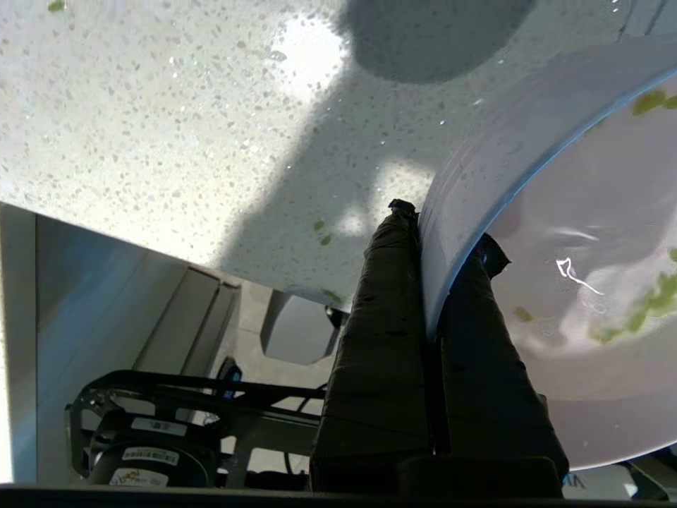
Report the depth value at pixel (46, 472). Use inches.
23.9

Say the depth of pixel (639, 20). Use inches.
9.2

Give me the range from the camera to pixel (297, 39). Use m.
0.248

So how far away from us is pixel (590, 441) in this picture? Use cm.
15.3

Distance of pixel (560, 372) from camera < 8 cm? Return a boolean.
False

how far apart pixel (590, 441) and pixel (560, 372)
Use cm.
2.5

